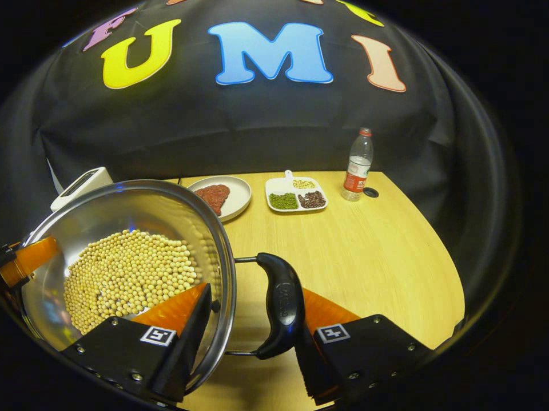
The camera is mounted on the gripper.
Depth to the spot at (165,220), please. Measure in millimeters. Answer: about 177 mm
Depth to the bench seen at (378,257), please. Measure in millimeters. Answer: about 329 mm
Depth to the spot at (269,194), please. Measure in millimeters. Answer: about 495 mm
Depth to the spot at (250,346), please. Measure in millimeters. Answer: about 196 mm
